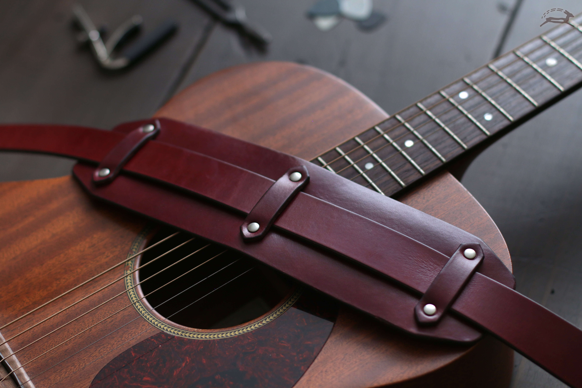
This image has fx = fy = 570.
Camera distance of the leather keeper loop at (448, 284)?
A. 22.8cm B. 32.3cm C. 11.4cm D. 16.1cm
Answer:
B
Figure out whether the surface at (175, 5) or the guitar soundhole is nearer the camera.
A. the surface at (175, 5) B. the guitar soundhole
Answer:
B
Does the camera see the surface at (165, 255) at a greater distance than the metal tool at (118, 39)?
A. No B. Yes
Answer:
A
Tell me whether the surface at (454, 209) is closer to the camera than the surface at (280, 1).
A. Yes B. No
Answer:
A
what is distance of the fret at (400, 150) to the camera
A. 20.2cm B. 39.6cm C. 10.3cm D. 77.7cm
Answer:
B
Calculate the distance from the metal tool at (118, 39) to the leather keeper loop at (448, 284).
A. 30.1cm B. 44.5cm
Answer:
B
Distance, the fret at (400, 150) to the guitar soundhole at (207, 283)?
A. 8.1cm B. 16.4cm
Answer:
B
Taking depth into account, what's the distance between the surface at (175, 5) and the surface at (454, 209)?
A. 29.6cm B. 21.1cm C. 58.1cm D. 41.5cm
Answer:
D
